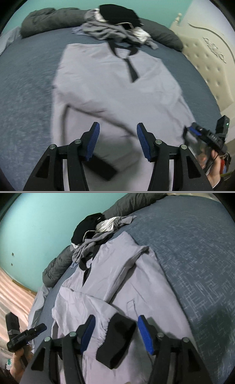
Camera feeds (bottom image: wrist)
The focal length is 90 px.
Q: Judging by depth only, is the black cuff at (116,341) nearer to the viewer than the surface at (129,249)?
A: yes
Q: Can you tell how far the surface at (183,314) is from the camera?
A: 9.0 cm
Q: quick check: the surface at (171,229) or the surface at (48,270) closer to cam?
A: the surface at (171,229)
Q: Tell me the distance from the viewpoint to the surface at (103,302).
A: 19.0 cm
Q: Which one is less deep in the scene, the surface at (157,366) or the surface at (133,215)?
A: the surface at (157,366)
